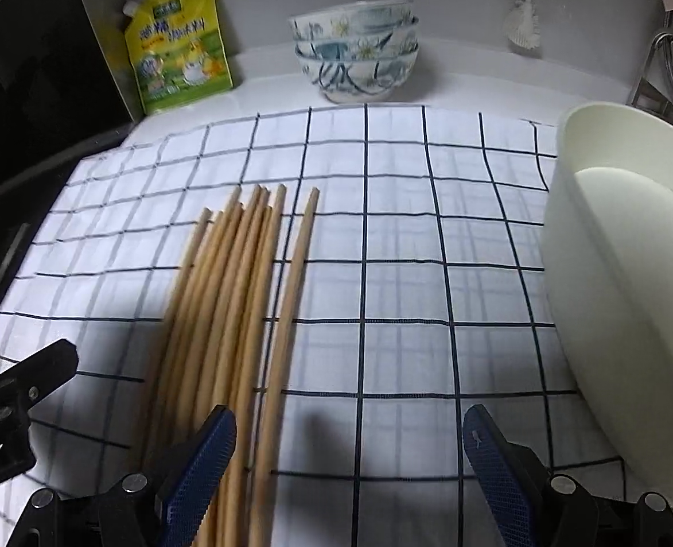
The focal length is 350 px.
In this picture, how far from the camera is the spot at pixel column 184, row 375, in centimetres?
about 16.7 cm
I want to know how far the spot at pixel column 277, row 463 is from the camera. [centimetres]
about 13.9 cm
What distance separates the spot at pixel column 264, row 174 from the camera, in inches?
about 10.2 in
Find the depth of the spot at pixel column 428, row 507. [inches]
about 4.8 in
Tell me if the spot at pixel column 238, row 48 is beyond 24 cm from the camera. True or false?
true
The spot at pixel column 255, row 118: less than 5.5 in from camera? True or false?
false
